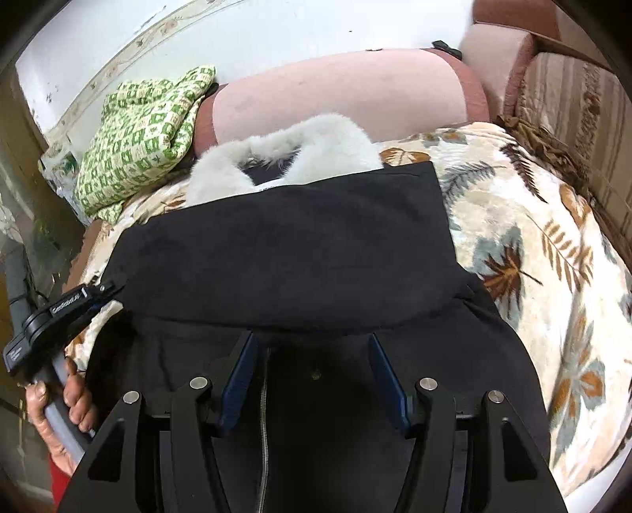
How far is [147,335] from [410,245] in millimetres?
318

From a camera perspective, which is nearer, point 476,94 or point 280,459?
point 280,459

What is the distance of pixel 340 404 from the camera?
170 millimetres

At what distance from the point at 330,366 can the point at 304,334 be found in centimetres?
3.7

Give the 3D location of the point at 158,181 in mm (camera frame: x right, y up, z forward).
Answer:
(-433, 257, 553)

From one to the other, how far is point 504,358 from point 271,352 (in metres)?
0.209

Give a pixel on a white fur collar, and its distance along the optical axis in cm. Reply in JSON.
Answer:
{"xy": [284, 157], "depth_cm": 39.0}

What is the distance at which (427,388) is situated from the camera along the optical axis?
7.0cm

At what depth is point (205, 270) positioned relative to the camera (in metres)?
0.228

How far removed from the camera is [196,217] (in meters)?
0.256

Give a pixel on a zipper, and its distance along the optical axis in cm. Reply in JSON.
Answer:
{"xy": [263, 402], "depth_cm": 19.1}

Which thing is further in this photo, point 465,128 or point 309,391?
point 465,128

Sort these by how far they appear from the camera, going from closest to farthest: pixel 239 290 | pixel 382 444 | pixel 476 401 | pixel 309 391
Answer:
pixel 476 401 → pixel 382 444 → pixel 309 391 → pixel 239 290

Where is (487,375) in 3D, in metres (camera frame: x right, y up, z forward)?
(0.135, -0.080, 0.138)

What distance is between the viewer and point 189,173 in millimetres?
576

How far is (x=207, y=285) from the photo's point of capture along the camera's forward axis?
22.4 centimetres

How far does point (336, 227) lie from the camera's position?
0.219 meters

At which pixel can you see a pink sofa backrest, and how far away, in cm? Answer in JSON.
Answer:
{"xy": [336, 94], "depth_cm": 43.4}

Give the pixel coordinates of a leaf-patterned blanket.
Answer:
(544, 252)

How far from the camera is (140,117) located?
40.4 cm

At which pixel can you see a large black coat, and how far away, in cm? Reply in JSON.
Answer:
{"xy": [292, 245], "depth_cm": 22.4}

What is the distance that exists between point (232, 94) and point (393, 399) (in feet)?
2.239

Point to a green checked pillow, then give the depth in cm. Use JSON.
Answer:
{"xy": [142, 130], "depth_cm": 39.7}
